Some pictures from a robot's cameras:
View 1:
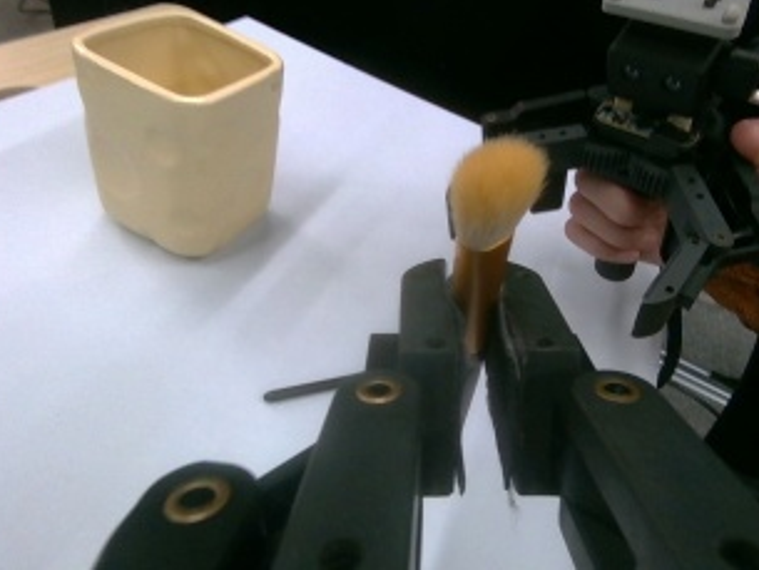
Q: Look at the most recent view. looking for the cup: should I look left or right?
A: left
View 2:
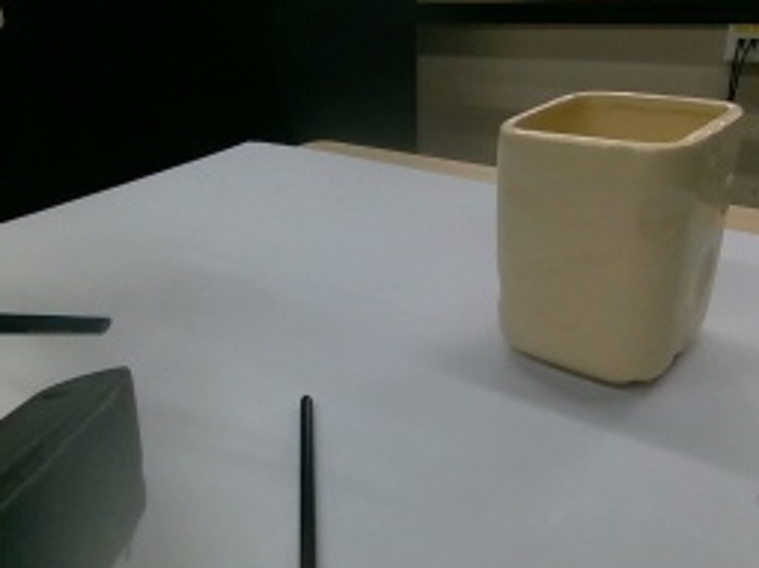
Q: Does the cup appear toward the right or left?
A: right
